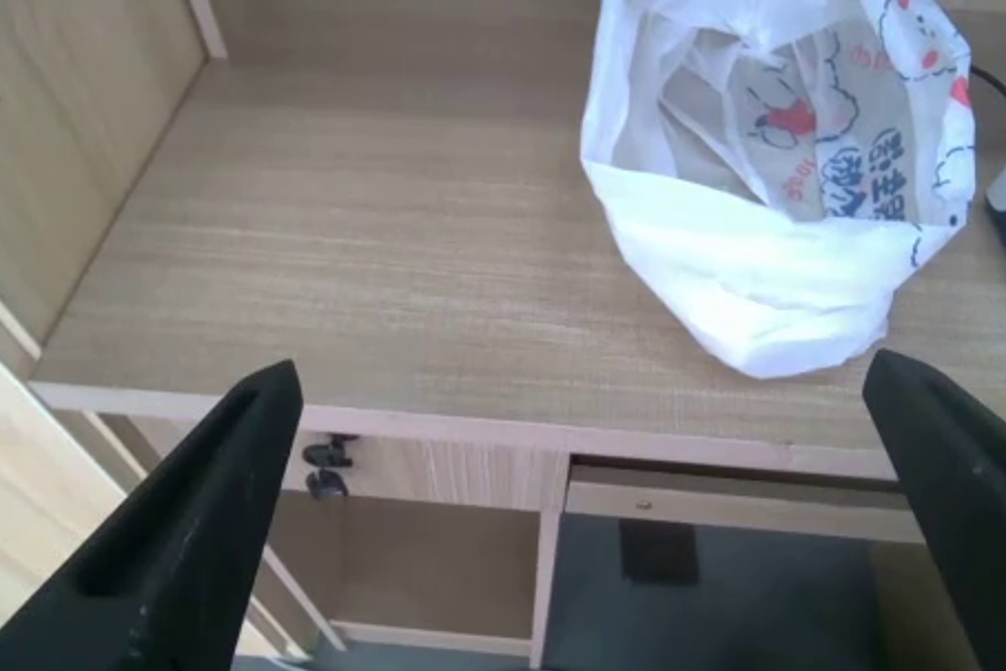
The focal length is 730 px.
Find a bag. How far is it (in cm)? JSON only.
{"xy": [781, 120], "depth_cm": 55.0}
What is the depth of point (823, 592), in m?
1.08
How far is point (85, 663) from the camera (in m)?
0.07
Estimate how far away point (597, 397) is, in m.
0.41
